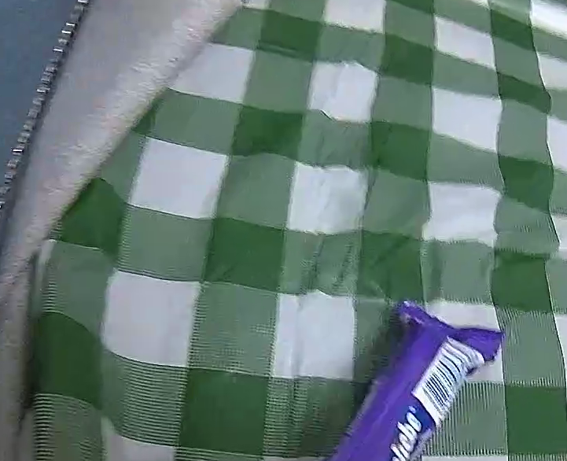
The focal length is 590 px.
Prompt: Between the green checked cloth at x=503, y=135 and the purple candy bar at x=384, y=456, what's the distance? Tell me briefly.
Response: That's roughly 171 mm.

Prompt: Between pixel x=327, y=38 and pixel x=495, y=77, what's the distance? Tell me briefly.
Response: That's roughly 86 mm.

Prompt: Between pixel x=150, y=411 and pixel x=464, y=104, what's the distance? Tell me briefly.
Response: That's roughly 194 mm.

Prompt: Between pixel x=124, y=330 and pixel x=204, y=191, what's the distance? Tell me briefly.
Response: That's roughly 64 mm.

